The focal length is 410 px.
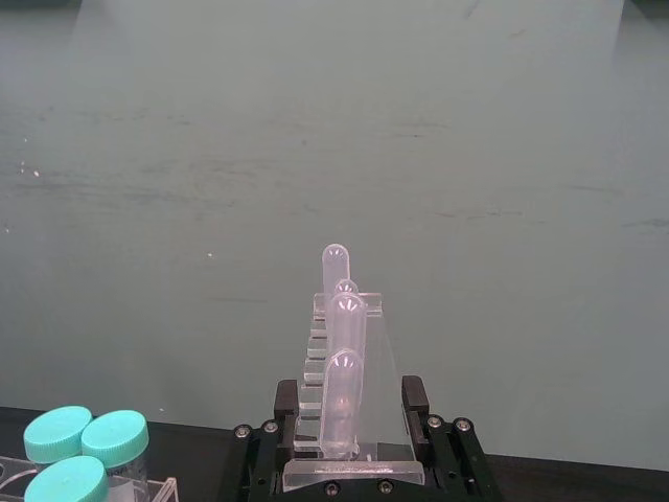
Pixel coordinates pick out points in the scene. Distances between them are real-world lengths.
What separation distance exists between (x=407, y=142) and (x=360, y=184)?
0.330 ft

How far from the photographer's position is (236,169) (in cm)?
70.3

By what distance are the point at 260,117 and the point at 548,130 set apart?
45.0cm

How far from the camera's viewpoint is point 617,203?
0.643 m

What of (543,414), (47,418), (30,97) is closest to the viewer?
(47,418)

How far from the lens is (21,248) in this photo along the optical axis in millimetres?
792

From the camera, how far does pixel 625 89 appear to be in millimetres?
597

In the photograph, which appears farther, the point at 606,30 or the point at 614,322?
the point at 614,322

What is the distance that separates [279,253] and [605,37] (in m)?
0.597

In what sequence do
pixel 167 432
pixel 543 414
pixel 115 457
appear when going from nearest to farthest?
pixel 115 457, pixel 167 432, pixel 543 414

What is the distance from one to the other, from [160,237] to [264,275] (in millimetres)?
205

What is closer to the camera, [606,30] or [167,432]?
[167,432]

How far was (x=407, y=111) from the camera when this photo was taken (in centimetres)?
63.8

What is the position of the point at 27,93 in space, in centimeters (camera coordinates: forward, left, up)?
(70.7, 52.9, 27.5)

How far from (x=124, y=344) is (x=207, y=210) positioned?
0.348 m

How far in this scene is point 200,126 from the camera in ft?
2.252

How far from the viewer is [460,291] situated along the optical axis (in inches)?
28.74

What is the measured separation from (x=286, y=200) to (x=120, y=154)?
0.305m

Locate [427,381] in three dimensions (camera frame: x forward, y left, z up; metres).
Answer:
(0.810, -0.186, -0.254)

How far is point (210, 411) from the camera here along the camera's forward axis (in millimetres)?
875

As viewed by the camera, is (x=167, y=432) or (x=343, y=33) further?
(x=343, y=33)

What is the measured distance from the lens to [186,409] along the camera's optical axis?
0.878 meters

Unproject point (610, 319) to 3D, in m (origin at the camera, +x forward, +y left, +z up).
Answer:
(0.714, -0.487, -0.118)
